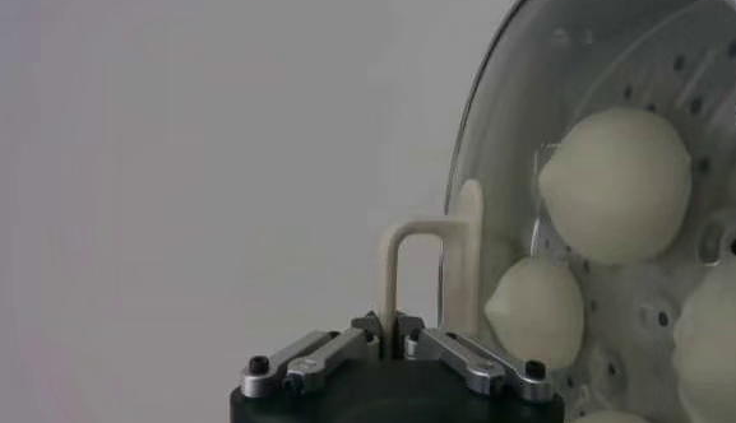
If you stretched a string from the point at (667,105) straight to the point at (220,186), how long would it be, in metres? 0.425
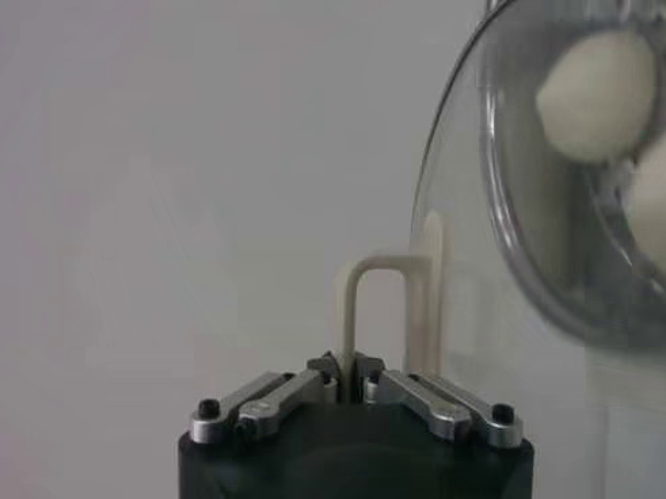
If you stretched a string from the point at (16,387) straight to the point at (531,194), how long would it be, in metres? 0.603
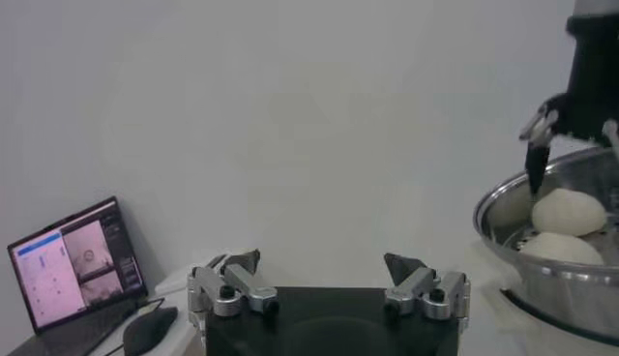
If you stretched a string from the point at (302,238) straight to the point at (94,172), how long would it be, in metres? 0.534
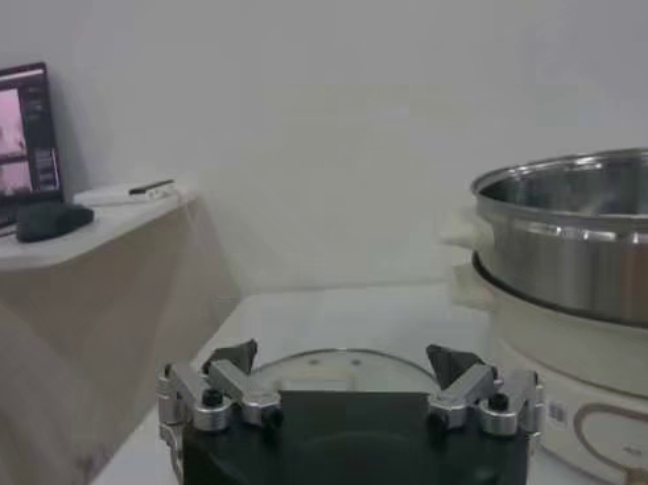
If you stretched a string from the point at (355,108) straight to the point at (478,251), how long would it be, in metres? 0.397
